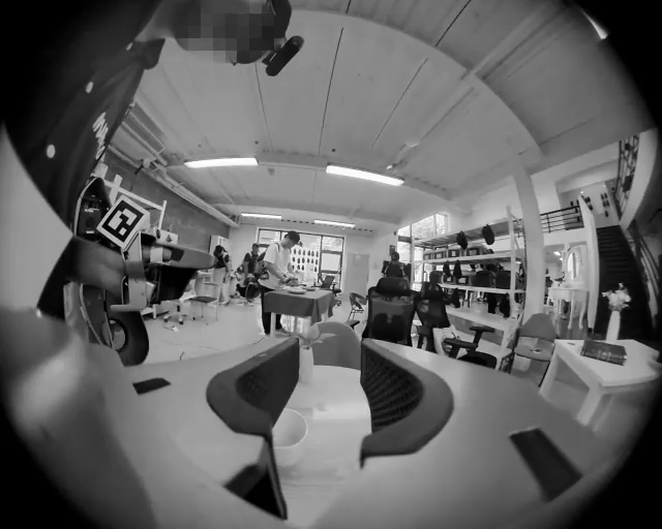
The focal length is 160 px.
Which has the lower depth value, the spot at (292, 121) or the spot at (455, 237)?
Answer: The spot at (292, 121).
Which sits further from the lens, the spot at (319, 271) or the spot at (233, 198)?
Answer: The spot at (319, 271).
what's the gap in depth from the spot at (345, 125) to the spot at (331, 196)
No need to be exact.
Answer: 205 cm.
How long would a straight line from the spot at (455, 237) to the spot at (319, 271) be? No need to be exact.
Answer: 394 cm.
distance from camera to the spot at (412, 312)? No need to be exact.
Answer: 135 cm.
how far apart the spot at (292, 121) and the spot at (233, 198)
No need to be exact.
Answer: 322 cm.
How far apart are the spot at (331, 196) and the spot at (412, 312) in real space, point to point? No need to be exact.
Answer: 318 cm.
